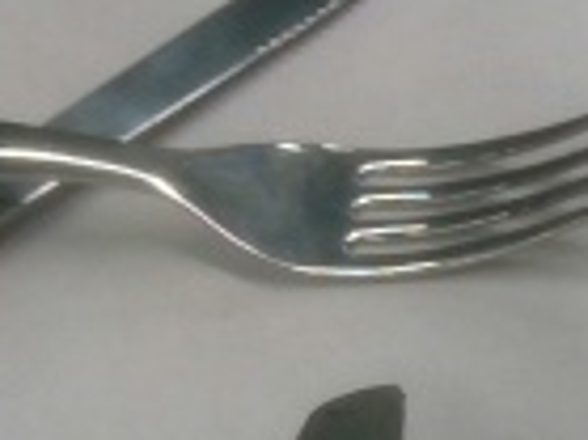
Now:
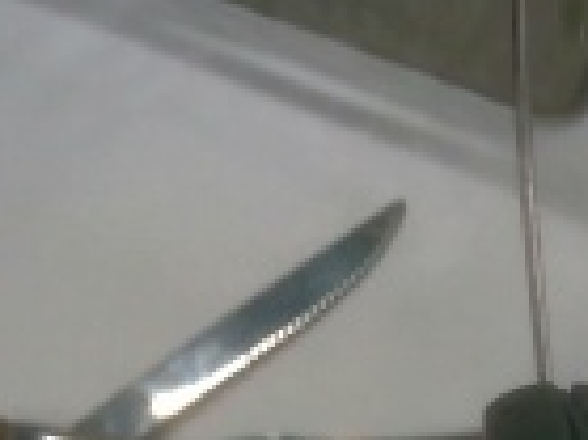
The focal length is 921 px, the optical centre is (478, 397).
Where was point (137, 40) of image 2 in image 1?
out of view
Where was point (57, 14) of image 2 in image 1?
out of view
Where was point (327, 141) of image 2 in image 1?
out of view
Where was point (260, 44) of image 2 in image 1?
out of view
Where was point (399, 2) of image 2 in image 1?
out of view
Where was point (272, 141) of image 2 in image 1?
out of view
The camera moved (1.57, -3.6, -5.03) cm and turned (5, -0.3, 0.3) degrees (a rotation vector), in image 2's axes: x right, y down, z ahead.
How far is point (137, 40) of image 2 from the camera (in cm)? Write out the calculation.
Same point in image 1: out of view, so can't triangulate
Depth ≈ 27.7 cm
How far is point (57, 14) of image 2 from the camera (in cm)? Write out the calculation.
Same point in image 1: out of view, so can't triangulate
Depth ≈ 28.8 cm
